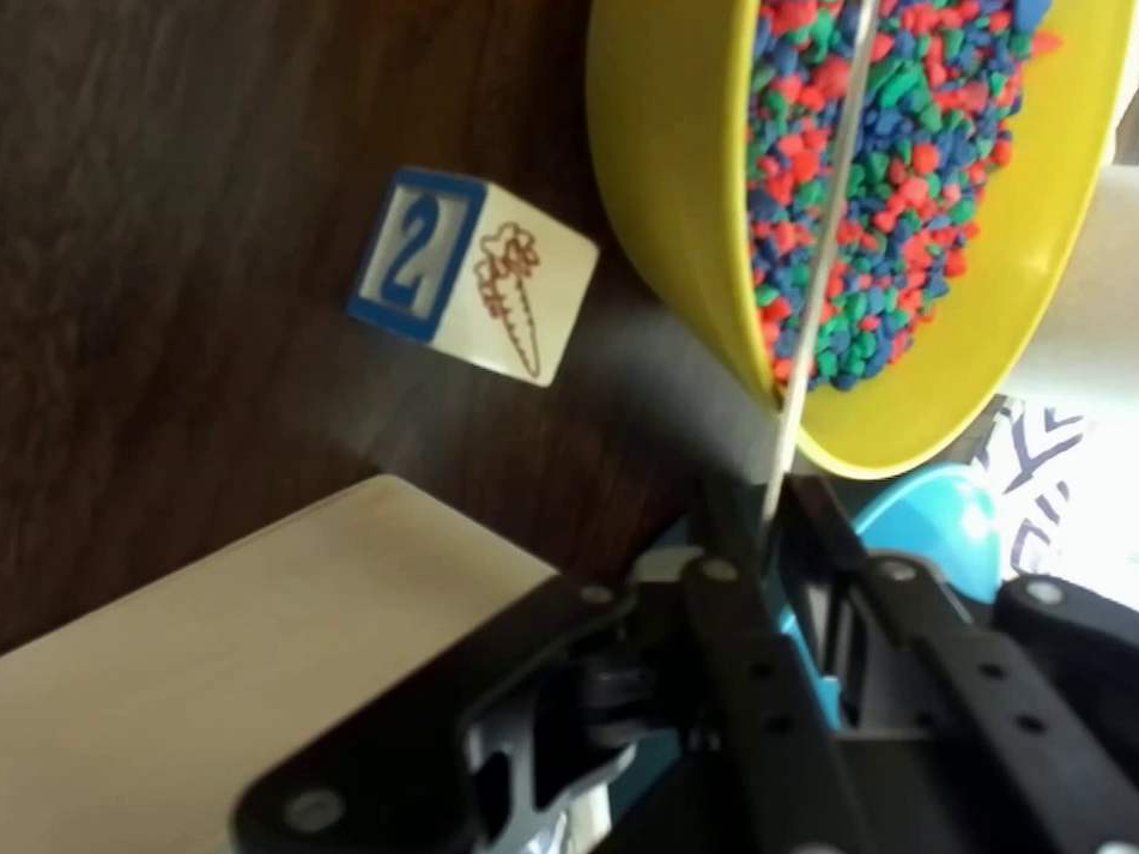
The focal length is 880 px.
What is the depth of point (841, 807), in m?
0.075
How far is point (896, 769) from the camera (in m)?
0.091
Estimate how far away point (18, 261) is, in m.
0.129
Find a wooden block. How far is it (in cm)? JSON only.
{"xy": [478, 267], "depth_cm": 15.1}
